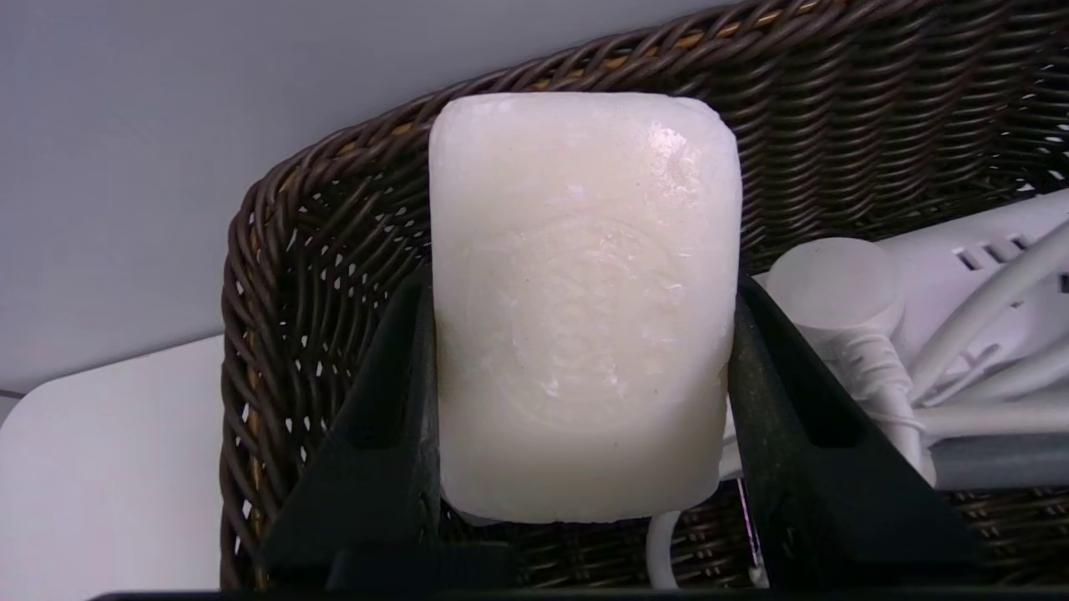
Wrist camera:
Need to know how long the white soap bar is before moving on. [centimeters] approx. 8.3 cm
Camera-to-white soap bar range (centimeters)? approx. 9.7 cm
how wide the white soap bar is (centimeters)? approx. 5.8 cm
